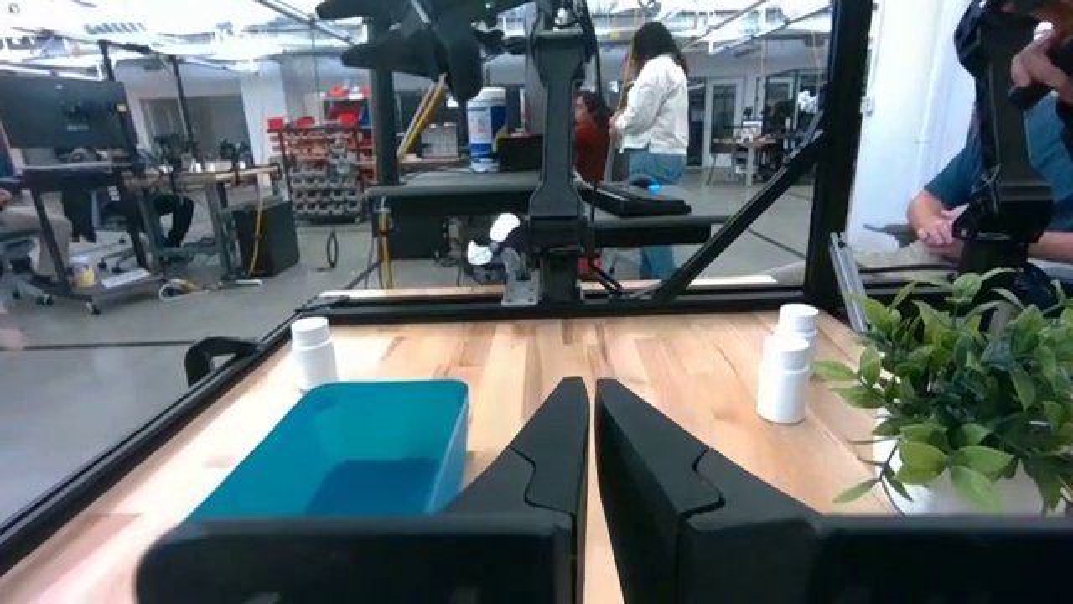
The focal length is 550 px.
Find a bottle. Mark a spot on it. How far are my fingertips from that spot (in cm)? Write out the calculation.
Where the fingertips would meet: pixel (591, 402), depth ≈ 11.0 cm
Bottle: pixel (311, 334), depth ≈ 53.2 cm
Forward = object depth − fingertip depth = 53.2 − 11.0 = 42.2 cm
Right of the fingertips ≈ -23.7 cm
Down from the fingertips ≈ 0.7 cm
Straight-line distance = √(forward² + right² + down²) = √(42.2² + (-23.7)² + 0.7²) = 48.4 cm
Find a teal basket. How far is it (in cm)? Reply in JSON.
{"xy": [359, 455], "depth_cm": 46.2}
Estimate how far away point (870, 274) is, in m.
0.78
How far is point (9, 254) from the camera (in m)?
3.33
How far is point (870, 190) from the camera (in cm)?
326.7
